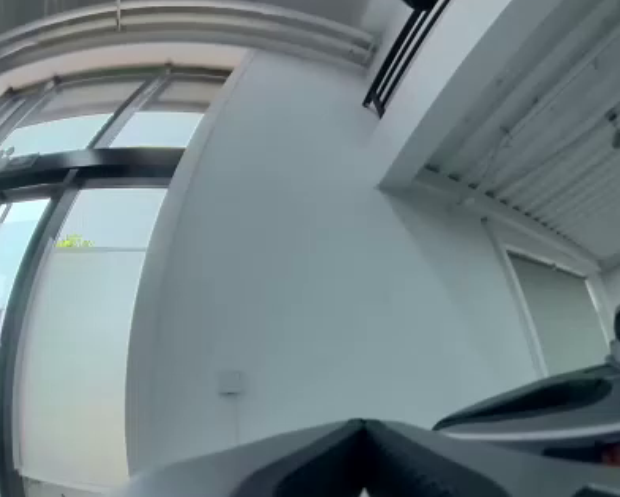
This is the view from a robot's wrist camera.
The spot at (453, 176) vs the spot at (317, 195), which is nearer the lens? Use a full sentence.
Answer: Of the spot at (317, 195) and the spot at (453, 176), the one nearer the lens is the spot at (317, 195).
farther from camera: the spot at (163, 418) or the spot at (342, 192)? Use a full sentence.
Answer: Between the spot at (163, 418) and the spot at (342, 192), the object deeper in the scene is the spot at (342, 192).
From the camera, how far is the spot at (157, 366)? Round it. Use a full sentence.
Answer: The distance between the lens and the spot at (157, 366) is 71 centimeters.
What depth does the camera see the spot at (296, 230) at? Round it. Use a full sentence.
Answer: The z-distance from the camera to the spot at (296, 230) is 118 centimeters.
In this picture, how far from the camera is the spot at (247, 135)? Round it. Use a full sentence.
Answer: The camera sees the spot at (247, 135) at a depth of 153 centimeters.
Now find how far the spot at (453, 176) is from the spot at (342, 192). Round it. Use a full sentence.
Answer: The distance of the spot at (342, 192) from the spot at (453, 176) is about 106 centimeters.
